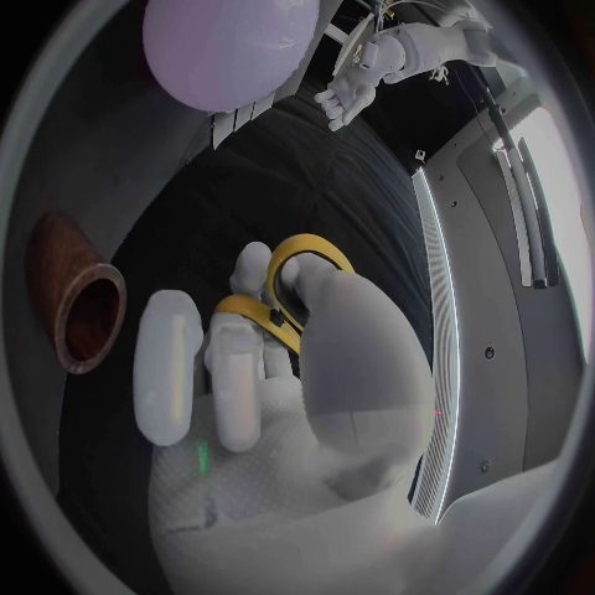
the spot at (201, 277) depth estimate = 508 millimeters
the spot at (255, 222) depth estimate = 645 millimeters
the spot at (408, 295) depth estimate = 1067 millimeters
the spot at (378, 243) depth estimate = 1023 millimeters
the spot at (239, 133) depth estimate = 731 millimeters
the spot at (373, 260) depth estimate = 951 millimeters
